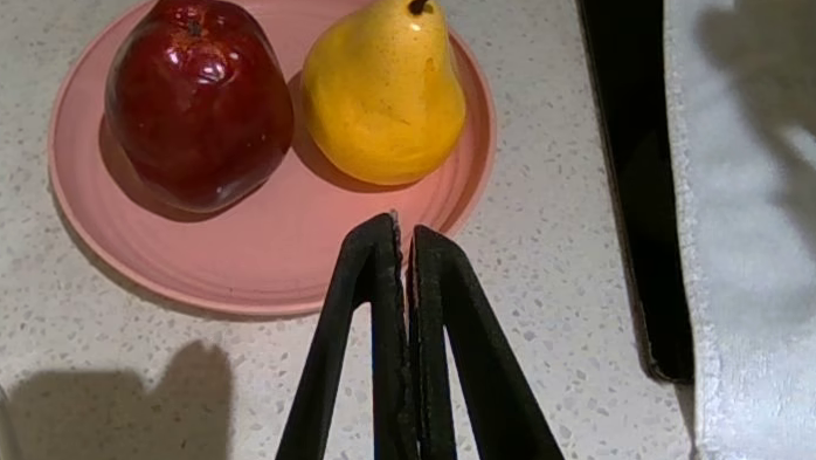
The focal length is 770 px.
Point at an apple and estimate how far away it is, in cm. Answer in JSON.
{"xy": [196, 88], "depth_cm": 26.6}
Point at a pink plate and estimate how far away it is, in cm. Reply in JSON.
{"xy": [243, 260], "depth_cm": 31.5}
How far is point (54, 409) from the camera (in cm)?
28.8
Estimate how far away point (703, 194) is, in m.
0.338
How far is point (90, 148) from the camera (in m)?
0.332
